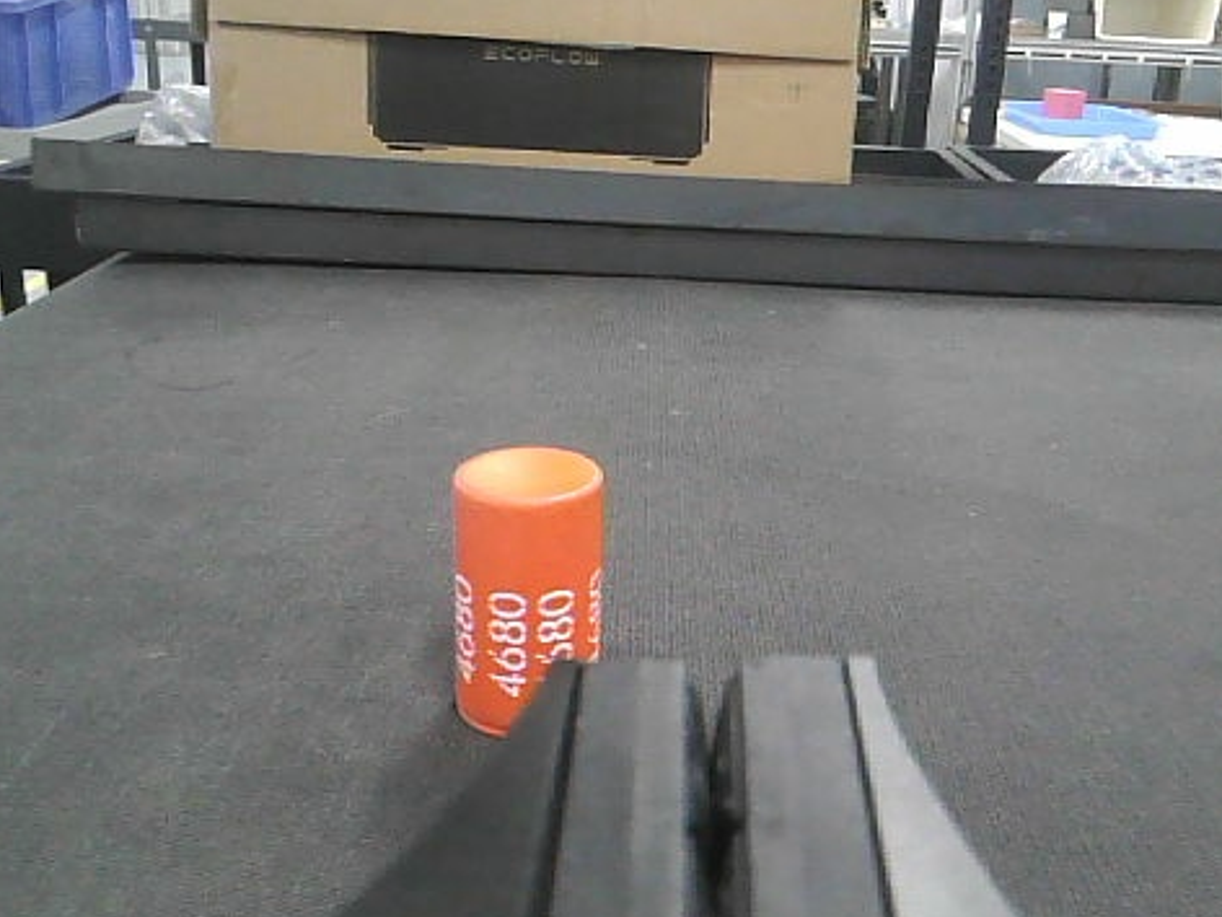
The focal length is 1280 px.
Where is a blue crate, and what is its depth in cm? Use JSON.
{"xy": [6, 40], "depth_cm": 130.7}
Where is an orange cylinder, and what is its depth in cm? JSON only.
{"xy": [529, 584], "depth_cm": 37.6}
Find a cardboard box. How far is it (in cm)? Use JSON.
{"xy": [534, 9], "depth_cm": 86.7}
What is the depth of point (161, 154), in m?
0.856
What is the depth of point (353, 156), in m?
0.866
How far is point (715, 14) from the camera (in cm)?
87.4
